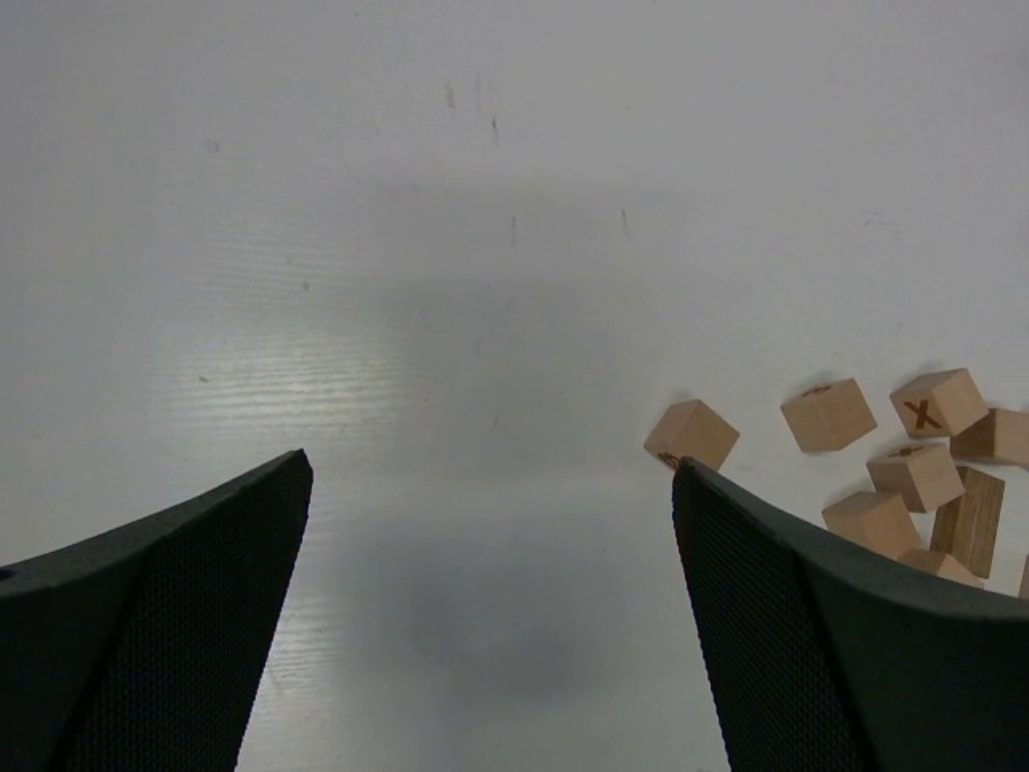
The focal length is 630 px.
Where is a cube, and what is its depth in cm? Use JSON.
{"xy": [830, 417], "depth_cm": 33.4}
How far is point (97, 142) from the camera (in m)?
0.29
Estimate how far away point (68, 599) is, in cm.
7.0
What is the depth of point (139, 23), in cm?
30.6
